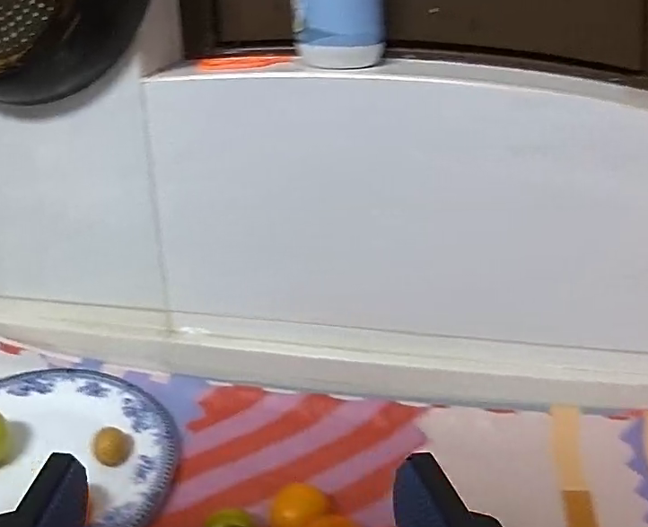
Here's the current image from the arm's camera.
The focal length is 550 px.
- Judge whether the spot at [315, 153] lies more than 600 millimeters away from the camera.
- No.
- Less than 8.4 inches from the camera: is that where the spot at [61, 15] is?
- No.
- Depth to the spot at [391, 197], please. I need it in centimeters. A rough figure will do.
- 37 centimeters.
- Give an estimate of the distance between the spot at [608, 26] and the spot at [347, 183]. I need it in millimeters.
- 246 millimeters.
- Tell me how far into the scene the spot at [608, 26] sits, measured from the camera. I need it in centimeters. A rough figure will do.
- 36 centimeters.
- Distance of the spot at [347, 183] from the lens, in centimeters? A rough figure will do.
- 38 centimeters.
